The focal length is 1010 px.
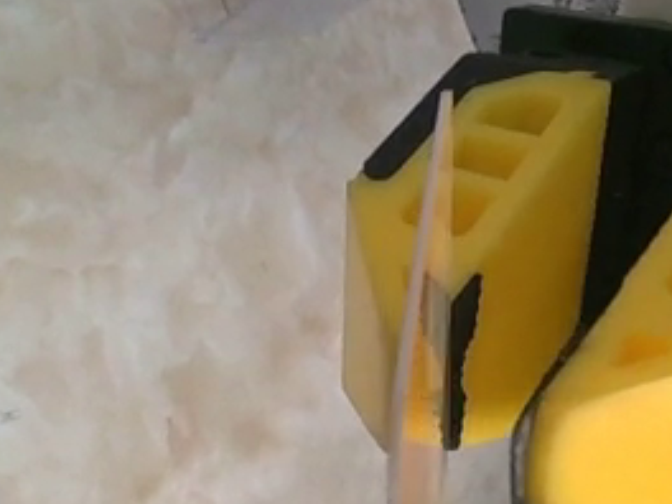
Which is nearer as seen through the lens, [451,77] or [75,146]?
[451,77]

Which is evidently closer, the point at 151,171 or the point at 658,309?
the point at 658,309

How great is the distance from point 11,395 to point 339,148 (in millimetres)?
235

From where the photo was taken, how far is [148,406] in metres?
0.377

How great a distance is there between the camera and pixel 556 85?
146 mm

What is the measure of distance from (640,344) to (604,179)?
0.166 feet

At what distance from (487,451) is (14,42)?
0.325 meters

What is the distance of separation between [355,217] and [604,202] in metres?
0.044

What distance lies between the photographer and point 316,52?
52.2 centimetres

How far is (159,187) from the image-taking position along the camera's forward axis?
1.347 feet

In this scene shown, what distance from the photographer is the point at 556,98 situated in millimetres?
144

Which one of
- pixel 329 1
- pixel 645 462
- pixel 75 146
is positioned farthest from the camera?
pixel 329 1

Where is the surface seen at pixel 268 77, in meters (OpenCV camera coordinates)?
(-0.031, -0.082, 0.486)

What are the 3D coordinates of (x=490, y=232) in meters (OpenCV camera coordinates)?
(0.019, -0.002, 0.122)

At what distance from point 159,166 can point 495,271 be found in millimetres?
307

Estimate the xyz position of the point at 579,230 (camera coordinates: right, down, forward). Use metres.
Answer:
(0.035, -0.003, 0.145)

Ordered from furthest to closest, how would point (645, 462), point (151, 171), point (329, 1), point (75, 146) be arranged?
point (329, 1)
point (151, 171)
point (75, 146)
point (645, 462)

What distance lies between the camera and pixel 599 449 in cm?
10.3

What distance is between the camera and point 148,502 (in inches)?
14.38

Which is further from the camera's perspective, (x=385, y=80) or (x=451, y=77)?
(x=385, y=80)

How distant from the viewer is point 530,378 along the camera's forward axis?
0.141 metres

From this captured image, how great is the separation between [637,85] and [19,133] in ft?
0.867

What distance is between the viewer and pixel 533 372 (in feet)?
0.464
